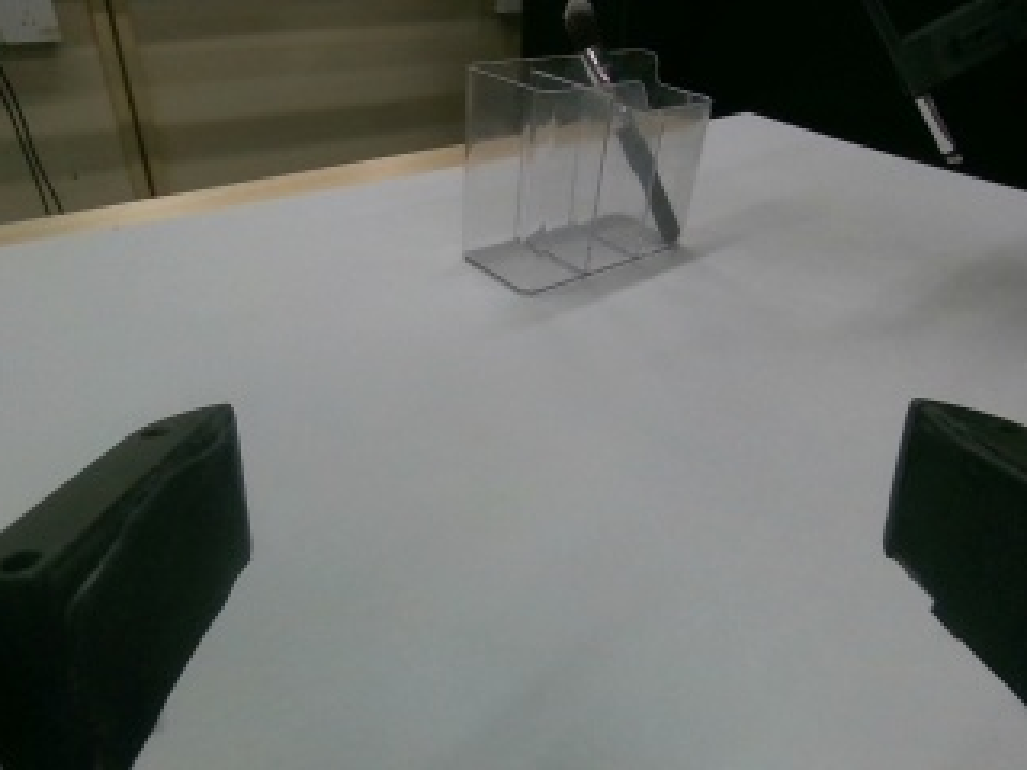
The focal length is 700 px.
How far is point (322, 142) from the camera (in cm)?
157.0
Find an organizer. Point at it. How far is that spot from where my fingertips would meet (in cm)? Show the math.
Where the fingertips would meet: at (561, 426), depth ≈ 11.2 cm
Organizer: at (540, 178), depth ≈ 32.2 cm
Ahead = object depth - fingertip depth = 32.2 - 11.2 = 21.0 cm
Right of the fingertips ≈ 1.0 cm
Down from the fingertips ≈ -10.3 cm
Total distance = sqrt(ahead^2 + right^2 + down^2) = sqrt(21.0^2 + 1.0^2 + (-10.3)^2) = 23.4 cm
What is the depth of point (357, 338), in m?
0.312
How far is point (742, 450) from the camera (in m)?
0.265
